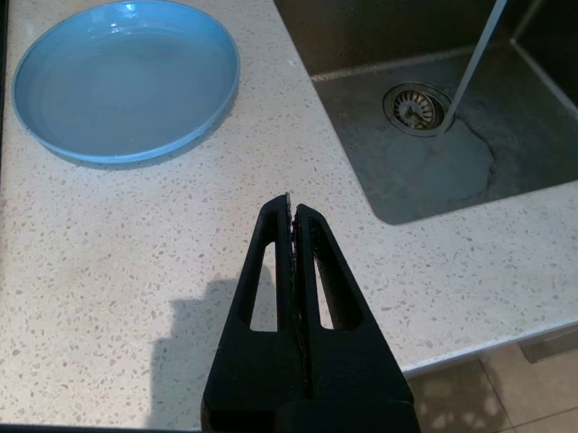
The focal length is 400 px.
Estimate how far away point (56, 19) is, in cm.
43.4
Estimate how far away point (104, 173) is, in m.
0.343
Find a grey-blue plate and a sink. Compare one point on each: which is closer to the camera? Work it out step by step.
Grey-blue plate: pixel (124, 80), depth ≈ 37.7 cm
Sink: pixel (533, 154), depth ≈ 59.6 cm
Comparison: 37.7 < 59.6
Closer to the camera: grey-blue plate
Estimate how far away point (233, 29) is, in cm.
42.6
